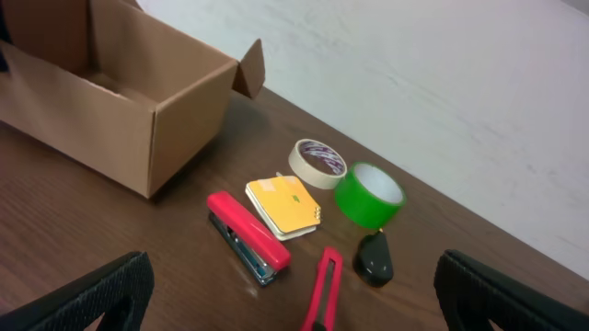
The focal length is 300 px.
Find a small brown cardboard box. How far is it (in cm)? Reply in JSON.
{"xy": [158, 81], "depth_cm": 37.4}
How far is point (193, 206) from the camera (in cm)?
31.2
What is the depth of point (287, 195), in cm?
36.1
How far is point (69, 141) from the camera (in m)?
0.250
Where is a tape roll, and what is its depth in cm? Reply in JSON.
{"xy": [377, 202], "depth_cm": 38.4}
